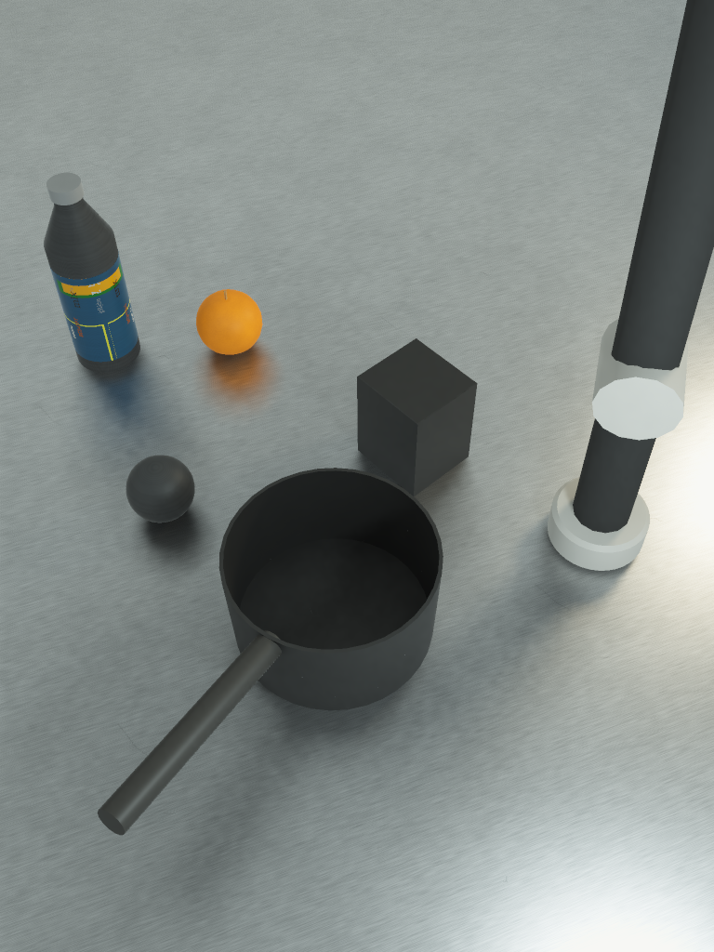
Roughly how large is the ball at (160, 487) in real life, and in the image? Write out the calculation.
True span ≈ 5.8 cm
Opposite edges: (136, 512), (184, 464)
Apparent span = √((184 − 136)² + (512 − 464)²) = 68 px
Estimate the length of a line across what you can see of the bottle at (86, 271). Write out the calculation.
True span ≈ 6.2 cm
Opposite edges: (55, 281), (120, 262)
Apparent span = √((120 − 55)² + (281 − 262)²) = 68 px
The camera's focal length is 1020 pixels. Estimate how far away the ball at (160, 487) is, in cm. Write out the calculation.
Distance from the camera = focal length × true span ÷ apparent span = 1020 × 5.8 ÷ 68 = 87.0 cm
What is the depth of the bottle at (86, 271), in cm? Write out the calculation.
Distance from the camera = focal length × true span ÷ apparent span = 1020 × 6.2 ÷ 68 = 93.0 cm
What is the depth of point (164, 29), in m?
1.47
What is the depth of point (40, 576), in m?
0.88
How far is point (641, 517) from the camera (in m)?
0.87
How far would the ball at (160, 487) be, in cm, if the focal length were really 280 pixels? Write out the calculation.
Distance from the camera = focal length × true span ÷ apparent span = 280 × 5.8 ÷ 68 = 23.9 cm
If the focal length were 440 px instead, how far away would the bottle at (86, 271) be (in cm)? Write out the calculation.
Distance from the camera = focal length × true span ÷ apparent span = 440 × 6.2 ÷ 68 = 40.1 cm
